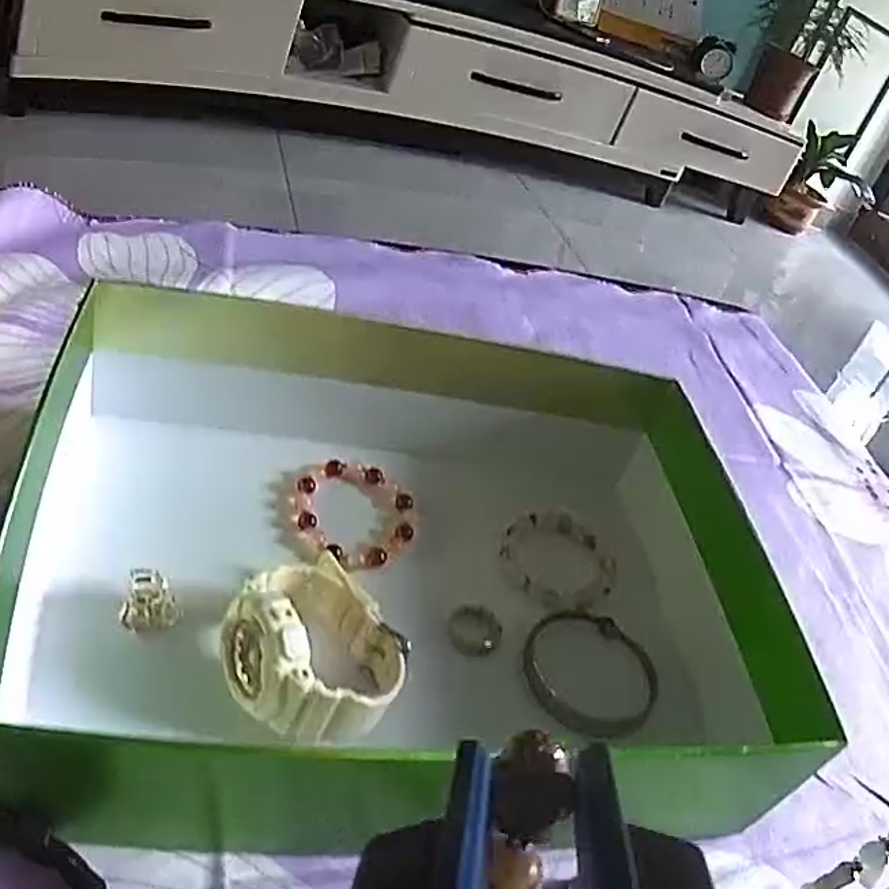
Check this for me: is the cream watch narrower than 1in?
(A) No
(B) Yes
(A) No

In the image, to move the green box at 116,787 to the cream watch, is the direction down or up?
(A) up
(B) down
(A) up

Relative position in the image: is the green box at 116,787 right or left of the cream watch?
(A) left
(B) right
(A) left

